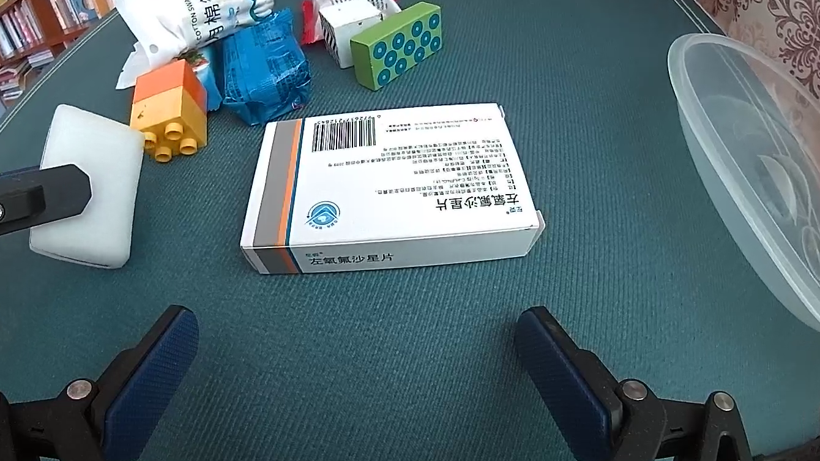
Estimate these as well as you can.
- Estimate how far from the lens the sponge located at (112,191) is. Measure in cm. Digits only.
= 12.7
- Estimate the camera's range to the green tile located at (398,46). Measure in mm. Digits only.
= 188
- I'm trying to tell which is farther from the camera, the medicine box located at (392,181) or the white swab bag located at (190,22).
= white swab bag
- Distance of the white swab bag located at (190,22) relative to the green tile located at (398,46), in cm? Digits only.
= 12.1
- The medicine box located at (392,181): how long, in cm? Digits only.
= 9.9
